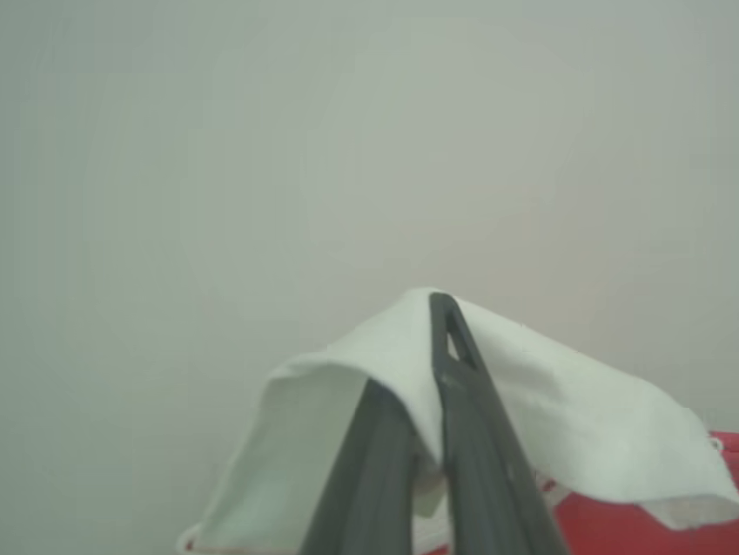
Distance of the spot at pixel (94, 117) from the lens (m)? About 0.32 meters.
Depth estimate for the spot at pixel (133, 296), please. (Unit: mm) About 345 millimeters.
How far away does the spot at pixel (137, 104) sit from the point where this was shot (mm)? About 327 millimeters.
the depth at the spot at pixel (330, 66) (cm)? About 36 centimeters.
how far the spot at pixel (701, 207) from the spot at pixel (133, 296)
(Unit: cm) About 58 centimeters.
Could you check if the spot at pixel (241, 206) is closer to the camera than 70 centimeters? Yes.
